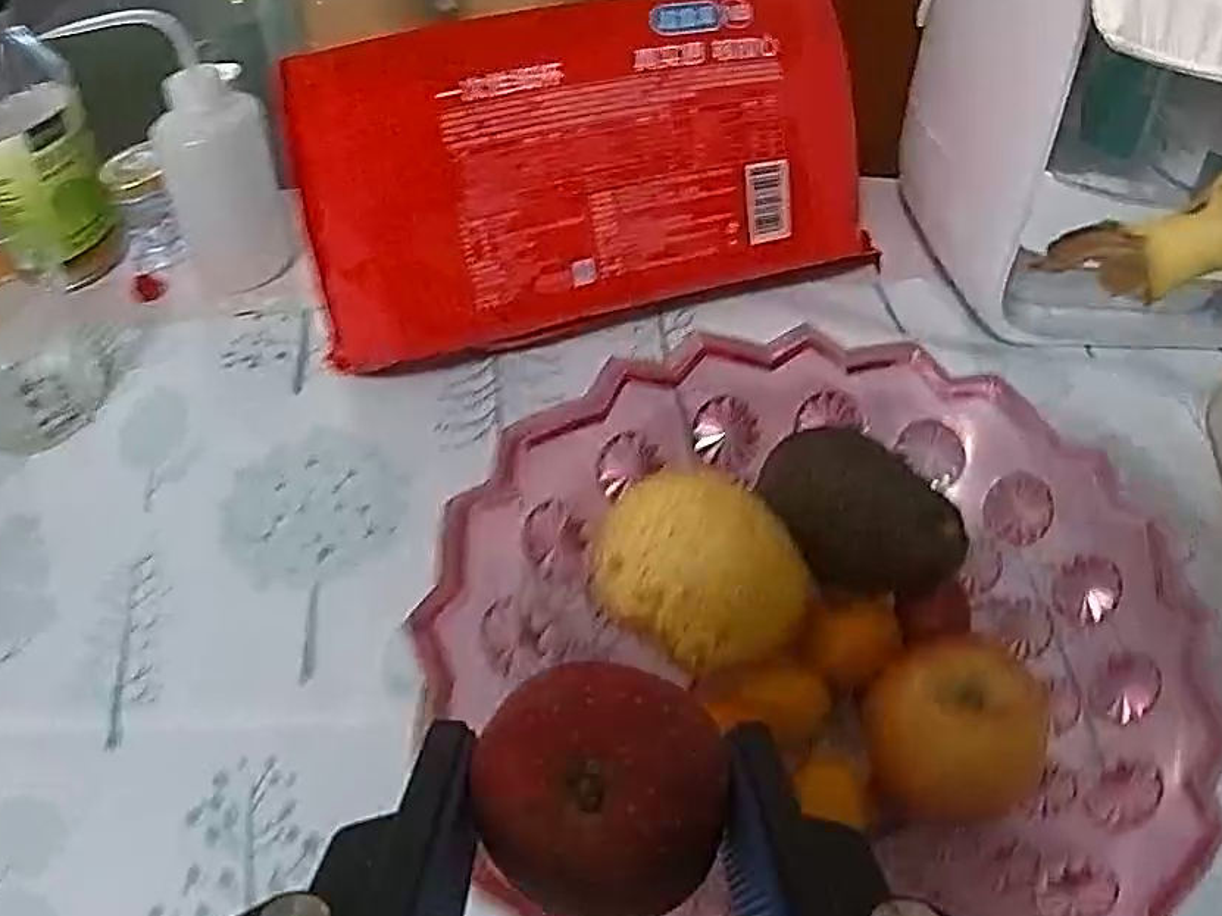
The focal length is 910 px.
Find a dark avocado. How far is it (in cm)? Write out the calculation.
Position in the image: (863, 512)
Endpoints: (802, 429), (929, 602)
Apparent size = √((929 − 802)² + (602 − 429)²) = 215 px
Real size ≈ 7.7 cm
Depth = focal length × real size / apparent size = 910 × 7.7 / 215 = 32.6 cm
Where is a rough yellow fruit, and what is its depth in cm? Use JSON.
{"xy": [700, 571], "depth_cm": 27.4}
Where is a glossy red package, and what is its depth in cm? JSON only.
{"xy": [574, 158], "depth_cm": 37.9}
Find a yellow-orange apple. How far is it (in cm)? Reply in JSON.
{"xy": [959, 727], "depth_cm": 25.8}
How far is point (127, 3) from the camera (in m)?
0.45
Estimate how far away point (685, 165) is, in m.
0.40
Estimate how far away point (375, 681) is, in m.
0.33
